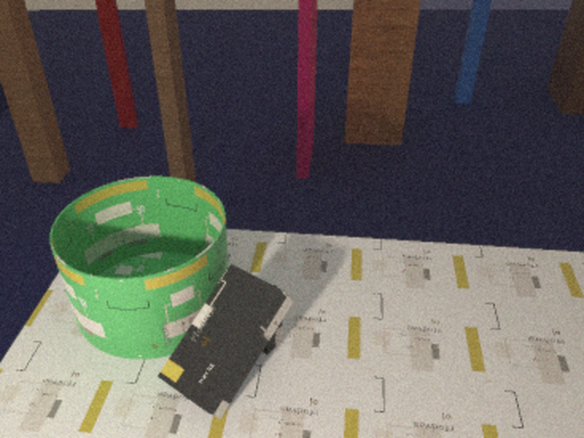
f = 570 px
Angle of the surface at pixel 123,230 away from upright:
1°
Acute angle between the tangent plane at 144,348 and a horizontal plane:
89°
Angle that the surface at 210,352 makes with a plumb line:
60°
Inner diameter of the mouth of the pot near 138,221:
9 inches
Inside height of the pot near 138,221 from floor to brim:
6 inches
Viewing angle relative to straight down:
55°
